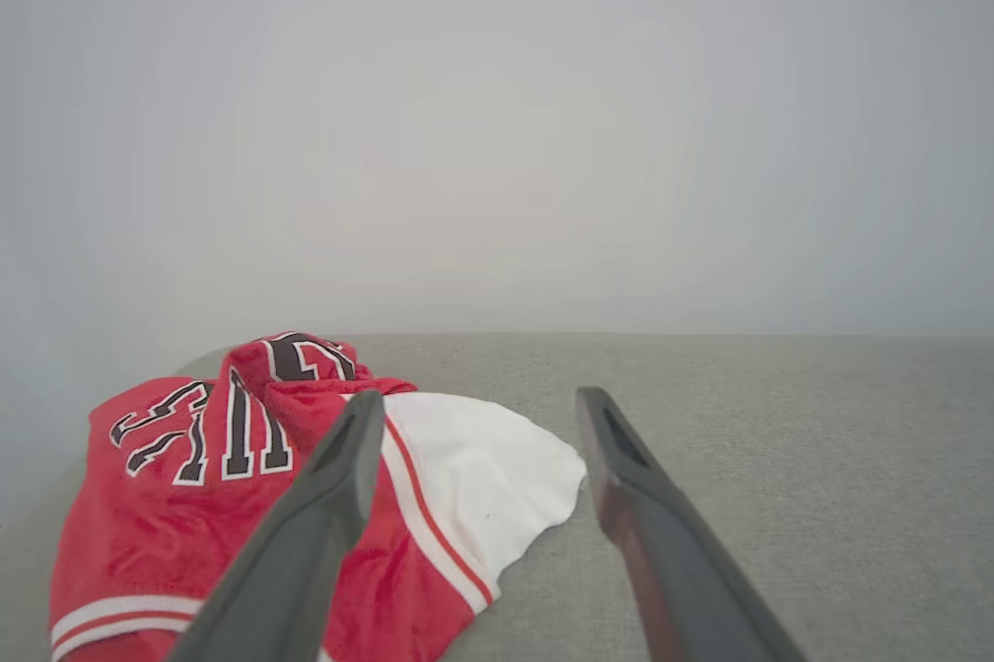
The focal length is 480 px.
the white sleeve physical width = 9.6 centimeters.
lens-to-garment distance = 22.3 centimeters.
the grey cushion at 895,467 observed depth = 26.6 centimeters.
